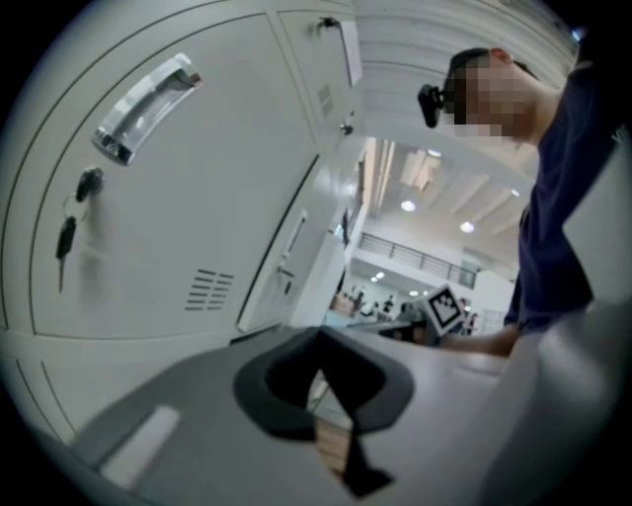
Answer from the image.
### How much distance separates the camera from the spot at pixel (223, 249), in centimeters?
about 18.0 centimeters

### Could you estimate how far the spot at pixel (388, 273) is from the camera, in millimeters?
about 5395 millimeters

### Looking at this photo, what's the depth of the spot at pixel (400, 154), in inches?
about 140.9 inches

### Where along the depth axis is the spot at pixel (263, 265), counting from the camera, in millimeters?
about 267 millimeters

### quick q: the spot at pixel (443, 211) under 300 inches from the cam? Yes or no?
yes

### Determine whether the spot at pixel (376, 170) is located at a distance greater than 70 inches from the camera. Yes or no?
yes

